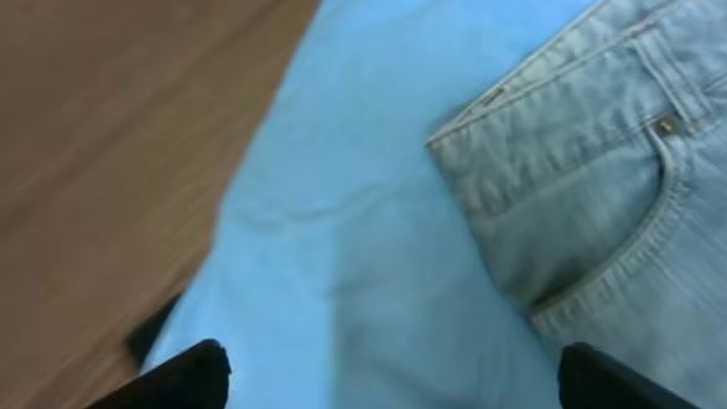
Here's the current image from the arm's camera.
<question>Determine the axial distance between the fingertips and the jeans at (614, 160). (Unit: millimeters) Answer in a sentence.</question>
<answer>The jeans at (614, 160) lies ahead of the gripper tips, along the gripper axis, by 116 mm.</answer>
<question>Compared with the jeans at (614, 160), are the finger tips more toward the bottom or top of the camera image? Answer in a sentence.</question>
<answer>The finger tips are nearer the bottom of the camera image than the jeans at (614, 160).</answer>
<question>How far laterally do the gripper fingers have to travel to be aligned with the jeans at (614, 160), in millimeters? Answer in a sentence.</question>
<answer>To line the gripper up with the jeans at (614, 160), it needs to move 107 mm to the right.</answer>
